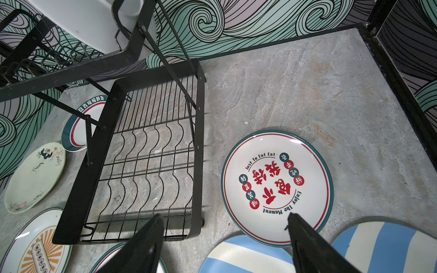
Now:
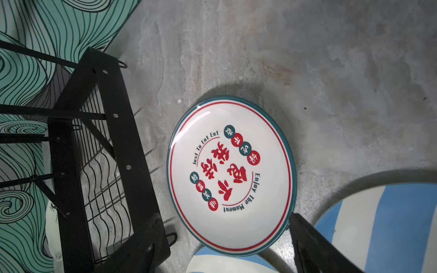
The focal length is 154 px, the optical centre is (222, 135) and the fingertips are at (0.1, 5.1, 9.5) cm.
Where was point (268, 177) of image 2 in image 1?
[308, 197]
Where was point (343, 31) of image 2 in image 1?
[367, 133]
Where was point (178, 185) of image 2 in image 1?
[227, 179]
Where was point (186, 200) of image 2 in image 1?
[230, 193]
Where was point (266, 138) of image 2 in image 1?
[313, 171]
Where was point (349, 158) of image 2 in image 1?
[362, 202]
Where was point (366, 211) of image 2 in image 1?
[370, 237]
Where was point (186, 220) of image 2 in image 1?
[229, 208]
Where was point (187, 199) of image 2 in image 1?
[232, 193]
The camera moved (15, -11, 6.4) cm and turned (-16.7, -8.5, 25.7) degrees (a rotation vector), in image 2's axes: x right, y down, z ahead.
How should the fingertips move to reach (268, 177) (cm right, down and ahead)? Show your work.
Match in image 1: (308, 197)
Lens distortion: small
Without the rotation = (308, 197) rotated by (16.7, 8.5, -25.7) degrees = (347, 104)
Parallax in x = 347 - 268 = 79 px
Pixels from centre = 347 - 222 = 125 px
Depth = (focal length · move right - pixels from centre · move ahead) / parallax = (154 · 15 - 125 · 6.4) / 79 = (2310 - 800) / 79 = 1510 / 79 = 19.1 cm
Right of the camera ≈ 5.8 cm
Down from the camera ≈ 5.0 cm
From the fingertips = (right, down, depth) - fingertips = (5.8, 5.0, 19.1) - (0.1, 5.1, 9.5) = (5.7, -0.1, 9.6) cm
Between the fingers? no
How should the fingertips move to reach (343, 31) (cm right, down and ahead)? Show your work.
Match in image 1: (367, 133)
Lens distortion: small
Without the rotation = (367, 133) rotated by (16.7, 8.5, -25.7) degrees = (408, -9)
Parallax in x = 408 - 343 = 65 px
Pixels from centre = 408 - 222 = 186 px
Depth = (focal length · move right - pixels from centre · move ahead) / parallax = (154 · 15 - 186 · 6.4) / 65 = (2310 - 1190.4) / 65 = 1119.6 / 65 = 17.2 cm
Right of the camera ≈ 13.6 cm
Down from the camera ≈ -10.8 cm
From the fingertips = (right, down, depth) - fingertips = (13.6, -10.8, 17.2) - (0.1, 5.1, 9.5) = (13.5, -15.9, 7.7) cm
Between the fingers? no
